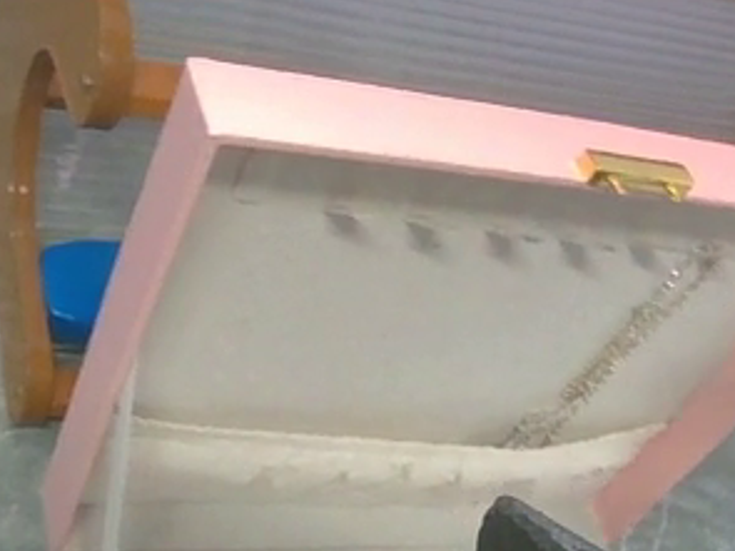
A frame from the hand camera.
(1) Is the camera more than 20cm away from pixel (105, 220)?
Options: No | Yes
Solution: Yes
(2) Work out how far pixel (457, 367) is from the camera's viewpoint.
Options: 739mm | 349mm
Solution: 349mm
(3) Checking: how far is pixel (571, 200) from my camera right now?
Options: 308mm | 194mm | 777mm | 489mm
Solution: 308mm
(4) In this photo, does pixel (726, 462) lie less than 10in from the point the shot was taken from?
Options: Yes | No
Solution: No
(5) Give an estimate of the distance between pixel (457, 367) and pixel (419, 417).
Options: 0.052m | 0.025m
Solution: 0.025m
